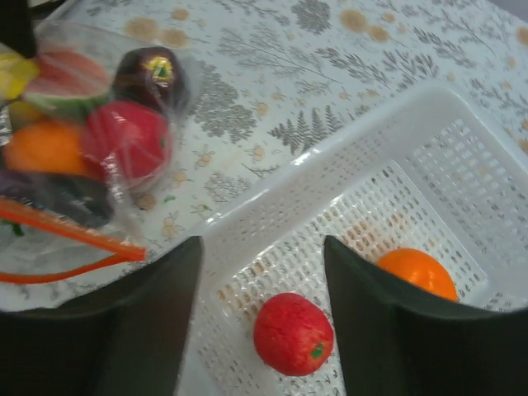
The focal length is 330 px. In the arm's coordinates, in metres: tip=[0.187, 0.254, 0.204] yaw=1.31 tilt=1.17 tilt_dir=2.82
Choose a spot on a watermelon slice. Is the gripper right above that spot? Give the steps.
Watermelon slice: at (70, 87)
Going straight down, the gripper lands at: (236, 273)
Offset right in the picture ≈ -0.151 m
Offset up in the picture ≈ 0.147 m
Picture right, in the arm's axes = (cos(yaw), sin(yaw)) = (cos(1.31), sin(1.31)) = (0.258, 0.966)
Picture up, in the arm's axes = (-sin(yaw), cos(yaw)) = (-0.966, 0.258)
Move = offset right × picture right + offset up × picture up = -0.151 × (0.258, 0.966) + 0.147 × (-0.966, 0.258) = (-0.181, -0.108) m
Goal = tip + move = (0.187, 0.254) + (-0.181, -0.108) = (0.006, 0.146) m
Distance to move = √((-0.181)² + (-0.108)²) = 0.211 m
Lined up (within 0.02 m)? 0.211 ≥ 0.02, so no
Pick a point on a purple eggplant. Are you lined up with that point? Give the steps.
Purple eggplant: at (77, 198)
Going straight down, the gripper lands at: (236, 273)
Offset right in the picture ≈ -0.125 m
Offset up in the picture ≈ 0.045 m
Picture right, in the arm's axes = (cos(yaw), sin(yaw)) = (cos(1.31), sin(1.31)) = (0.258, 0.966)
Picture up, in the arm's axes = (-sin(yaw), cos(yaw)) = (-0.966, 0.258)
Move = offset right × picture right + offset up × picture up = -0.125 × (0.258, 0.966) + 0.045 × (-0.966, 0.258) = (-0.076, -0.109) m
Goal = tip + move = (0.187, 0.254) + (-0.076, -0.109) = (0.111, 0.145) m
Distance to move = √((-0.076)² + (-0.109)²) = 0.133 m
Lined up (within 0.02 m)? 0.133 ≥ 0.02, so no
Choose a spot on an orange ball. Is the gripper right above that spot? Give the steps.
Orange ball: at (413, 266)
Going straight down, the gripper lands at: (236, 273)
Offset right in the picture ≈ 0.167 m
Offset up in the picture ≈ 0.005 m
Picture right, in the arm's axes = (cos(yaw), sin(yaw)) = (cos(1.31), sin(1.31)) = (0.258, 0.966)
Picture up, in the arm's axes = (-sin(yaw), cos(yaw)) = (-0.966, 0.258)
Move = offset right × picture right + offset up × picture up = 0.167 × (0.258, 0.966) + 0.005 × (-0.966, 0.258) = (0.038, 0.163) m
Goal = tip + move = (0.187, 0.254) + (0.038, 0.163) = (0.225, 0.417) m
Distance to move = √(0.038² + 0.163²) = 0.167 m
Lined up (within 0.02 m)? 0.167 ≥ 0.02, so no
